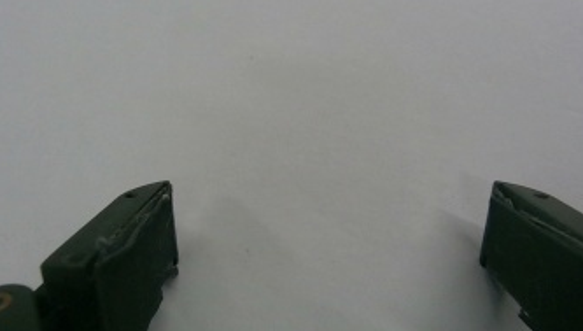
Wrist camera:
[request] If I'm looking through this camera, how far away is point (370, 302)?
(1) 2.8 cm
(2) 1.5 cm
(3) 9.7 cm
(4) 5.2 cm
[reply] 3
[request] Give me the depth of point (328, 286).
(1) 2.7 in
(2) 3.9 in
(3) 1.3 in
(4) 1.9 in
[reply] 2
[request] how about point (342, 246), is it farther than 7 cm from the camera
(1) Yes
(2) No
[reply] 1
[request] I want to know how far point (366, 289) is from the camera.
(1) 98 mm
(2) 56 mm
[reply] 1
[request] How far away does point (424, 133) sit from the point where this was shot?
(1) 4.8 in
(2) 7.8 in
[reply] 1
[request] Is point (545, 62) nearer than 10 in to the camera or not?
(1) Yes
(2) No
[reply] 1
